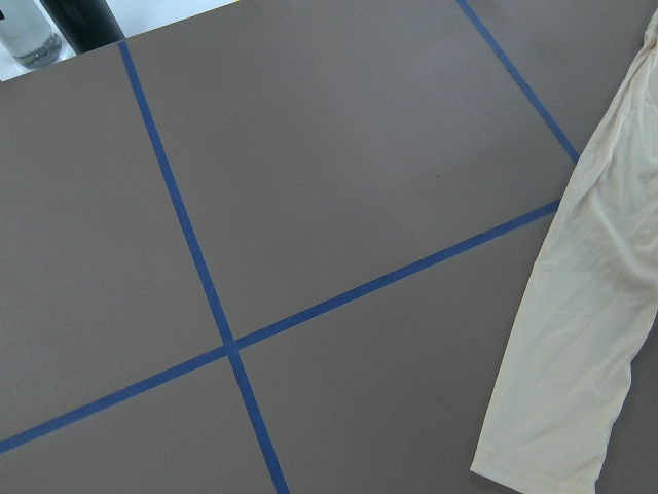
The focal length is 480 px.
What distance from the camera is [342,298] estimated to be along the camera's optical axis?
0.457 meters

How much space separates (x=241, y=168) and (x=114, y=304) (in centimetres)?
18.7

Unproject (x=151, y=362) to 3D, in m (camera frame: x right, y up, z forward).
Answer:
(-0.164, -0.104, 0.441)

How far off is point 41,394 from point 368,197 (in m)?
0.360

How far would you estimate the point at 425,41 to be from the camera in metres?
0.566

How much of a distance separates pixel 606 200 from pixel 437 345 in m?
0.229

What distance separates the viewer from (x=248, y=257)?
0.475 meters

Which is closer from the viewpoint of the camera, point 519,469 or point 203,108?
point 519,469

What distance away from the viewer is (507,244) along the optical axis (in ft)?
1.544

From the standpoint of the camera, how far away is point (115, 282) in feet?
1.543

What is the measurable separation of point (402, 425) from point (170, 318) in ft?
0.772

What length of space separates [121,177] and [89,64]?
167 millimetres

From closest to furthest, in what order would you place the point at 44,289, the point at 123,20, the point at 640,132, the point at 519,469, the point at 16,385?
the point at 519,469 → the point at 16,385 → the point at 44,289 → the point at 640,132 → the point at 123,20

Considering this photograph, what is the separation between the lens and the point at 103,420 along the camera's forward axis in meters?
0.424

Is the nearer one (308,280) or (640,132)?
(308,280)

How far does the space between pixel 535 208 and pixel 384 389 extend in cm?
23.7

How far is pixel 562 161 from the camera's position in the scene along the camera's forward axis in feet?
1.647

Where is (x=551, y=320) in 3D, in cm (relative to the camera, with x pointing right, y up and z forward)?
(20.4, -6.5, 43.9)

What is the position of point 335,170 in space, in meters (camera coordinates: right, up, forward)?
(0.006, 0.084, 0.507)

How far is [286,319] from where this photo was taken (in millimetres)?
451

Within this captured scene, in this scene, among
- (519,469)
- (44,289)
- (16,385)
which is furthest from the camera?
(44,289)

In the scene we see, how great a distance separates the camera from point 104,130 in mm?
535

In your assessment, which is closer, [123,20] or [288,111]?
[288,111]
